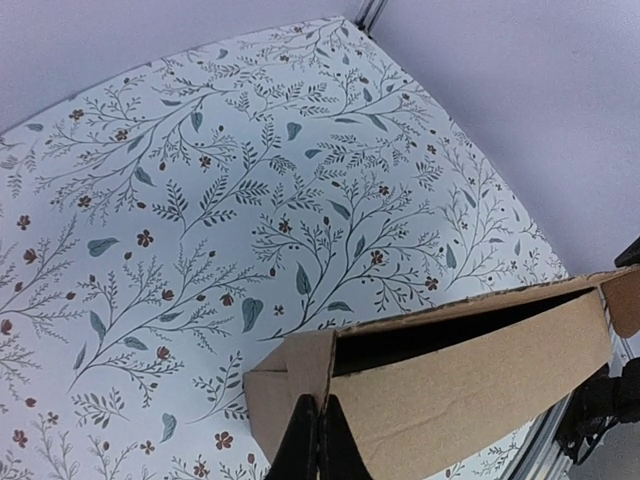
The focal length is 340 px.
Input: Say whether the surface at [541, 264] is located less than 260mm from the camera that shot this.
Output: no
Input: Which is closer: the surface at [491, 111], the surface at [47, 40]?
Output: It's the surface at [47, 40].
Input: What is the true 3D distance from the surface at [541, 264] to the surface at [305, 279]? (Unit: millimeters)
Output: Somewhere around 391mm.
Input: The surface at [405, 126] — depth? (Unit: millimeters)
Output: Its depth is about 475mm.
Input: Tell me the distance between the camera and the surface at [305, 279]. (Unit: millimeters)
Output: 336mm, roughly.
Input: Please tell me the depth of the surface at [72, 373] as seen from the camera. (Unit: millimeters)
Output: That's 231mm.
